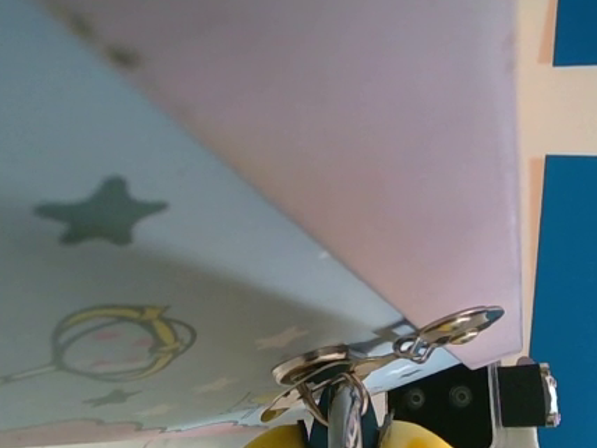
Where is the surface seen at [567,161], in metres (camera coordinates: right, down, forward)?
(0.318, -0.075, 0.630)

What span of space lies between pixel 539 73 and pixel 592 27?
8.1cm

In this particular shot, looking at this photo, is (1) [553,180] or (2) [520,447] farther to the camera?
(1) [553,180]

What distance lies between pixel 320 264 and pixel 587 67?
0.698 m

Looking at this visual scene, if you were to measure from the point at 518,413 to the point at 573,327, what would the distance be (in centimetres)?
46.6

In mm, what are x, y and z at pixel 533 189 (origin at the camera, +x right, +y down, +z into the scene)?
(281, -42, 638)

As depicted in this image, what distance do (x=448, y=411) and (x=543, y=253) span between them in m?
0.481

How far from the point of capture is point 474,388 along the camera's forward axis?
195 mm

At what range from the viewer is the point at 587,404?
22.47 inches

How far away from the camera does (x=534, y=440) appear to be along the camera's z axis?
7.43 inches

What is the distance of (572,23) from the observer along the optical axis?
65.9cm

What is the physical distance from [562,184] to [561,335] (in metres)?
0.176

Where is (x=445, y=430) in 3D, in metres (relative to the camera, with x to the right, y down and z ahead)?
(0.055, 0.077, 0.197)

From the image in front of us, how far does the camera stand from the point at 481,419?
0.622 ft

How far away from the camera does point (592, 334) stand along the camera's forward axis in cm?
58.3

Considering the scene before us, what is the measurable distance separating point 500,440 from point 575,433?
474 millimetres

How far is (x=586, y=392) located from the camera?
22.58 inches

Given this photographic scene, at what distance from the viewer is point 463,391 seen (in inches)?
7.79

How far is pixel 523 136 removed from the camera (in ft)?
2.149

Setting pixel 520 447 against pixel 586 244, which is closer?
pixel 520 447
